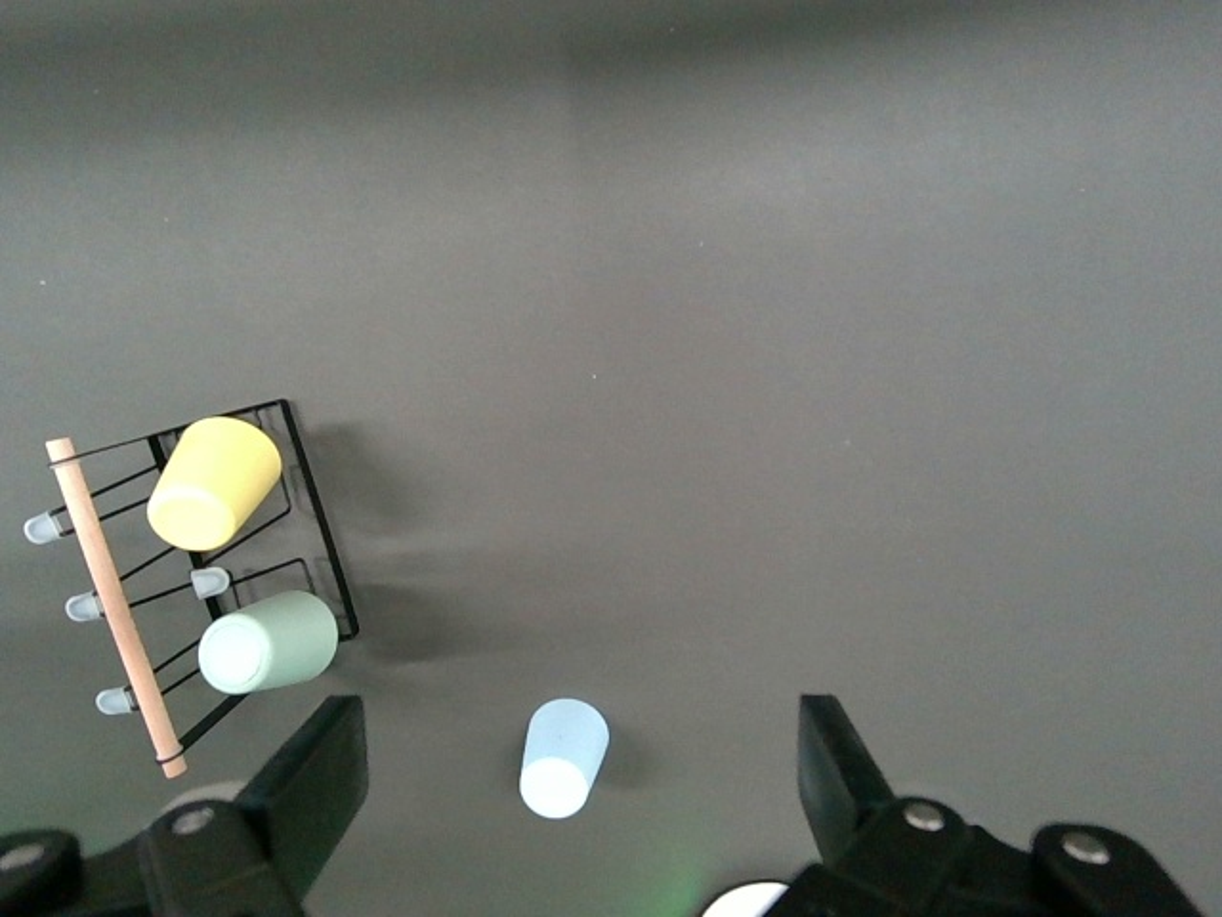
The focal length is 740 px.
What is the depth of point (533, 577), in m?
0.67
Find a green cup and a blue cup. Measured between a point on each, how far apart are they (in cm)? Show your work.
Green cup: pixel (268, 640), depth ≈ 53.5 cm
Blue cup: pixel (564, 757), depth ≈ 61.2 cm
Difference across the image ≈ 23.9 cm
Depth difference = 61.2 − 53.5 = 7.7 cm
Distance = √(difference across the image² + depth difference²) = √(23.9² + 7.7²) = 25.1 cm
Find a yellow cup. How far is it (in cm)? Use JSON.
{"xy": [214, 482], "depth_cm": 51.6}
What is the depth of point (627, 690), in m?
0.68
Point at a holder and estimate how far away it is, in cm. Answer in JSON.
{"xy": [321, 554], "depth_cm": 67.7}
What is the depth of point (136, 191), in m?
0.62
